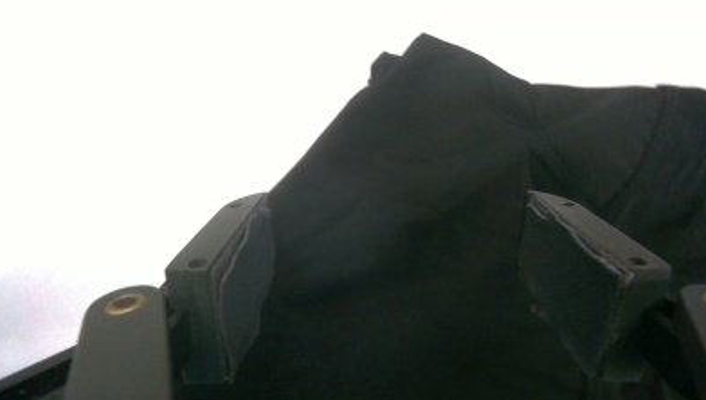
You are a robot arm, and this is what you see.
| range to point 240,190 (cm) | 14 |
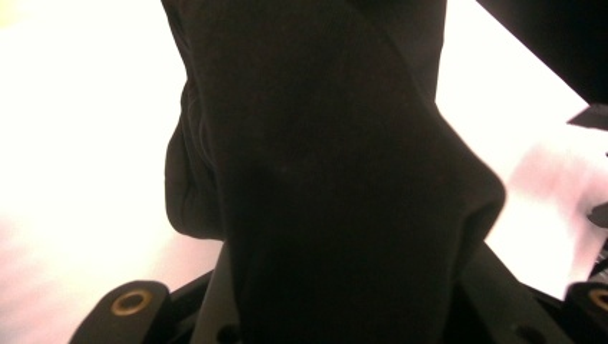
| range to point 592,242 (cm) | 34 |
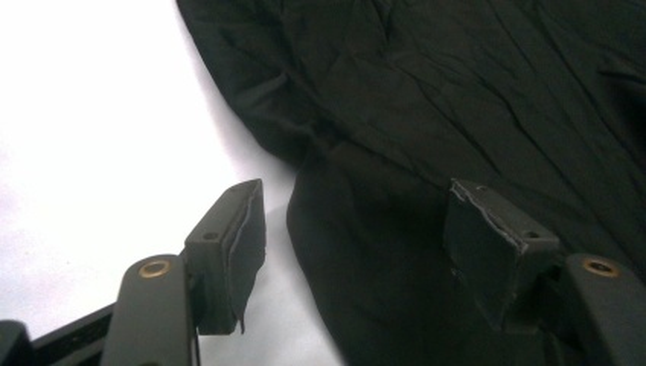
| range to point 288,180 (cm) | 12 |
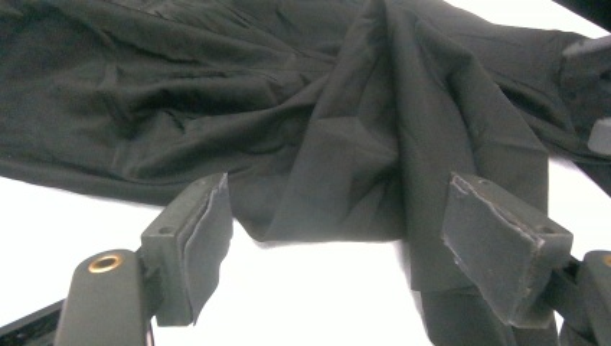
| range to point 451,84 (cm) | 16 |
